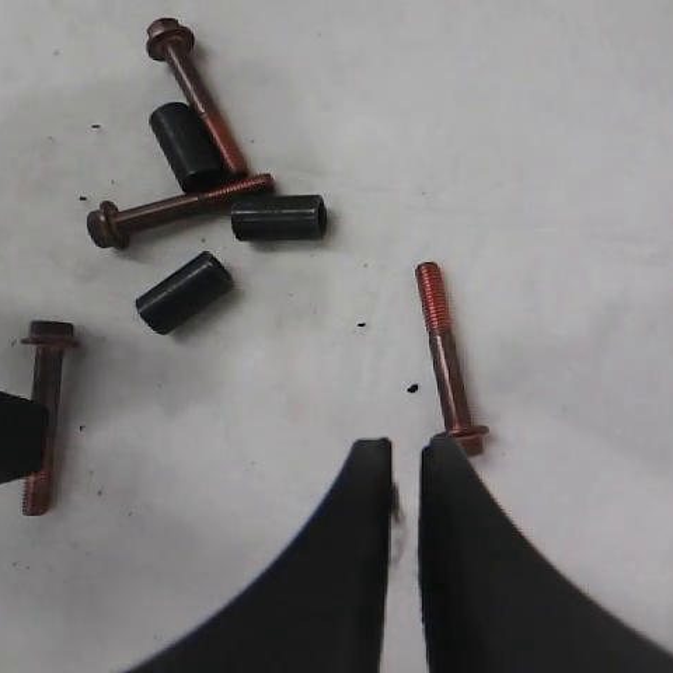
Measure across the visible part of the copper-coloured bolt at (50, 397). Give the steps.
Actual size ~ 7.3 cm
Opposite edges: (50, 321), (50, 505)
Size in the image = 505 - 321 = 184 px
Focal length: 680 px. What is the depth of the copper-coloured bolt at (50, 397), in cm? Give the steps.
Distance from the camera = focal length * actual size / size in the image = 680 * 7.3 / 184 = 27.0 cm
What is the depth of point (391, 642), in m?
0.25
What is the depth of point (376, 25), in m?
0.29
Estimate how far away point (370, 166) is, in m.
0.28
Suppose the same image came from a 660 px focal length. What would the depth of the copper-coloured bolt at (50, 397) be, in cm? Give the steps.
Distance from the camera = focal length * actual size / size in the image = 660 * 7.3 / 184 = 26.2 cm
